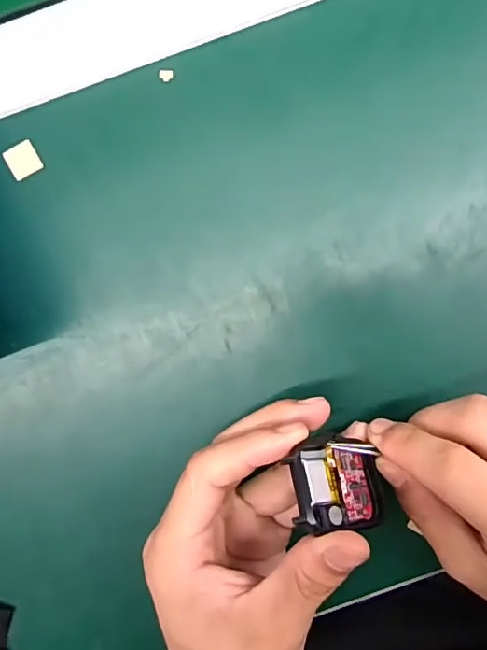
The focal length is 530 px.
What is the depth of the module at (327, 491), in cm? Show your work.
Endpoints: (326, 434), (326, 534)
Physical span ~ 4.1 cm
Apparent span = 534 - 434 = 100 px
Distance = focal length * physical span / apparent span = 530 * 4.1 / 100 = 21.7 cm
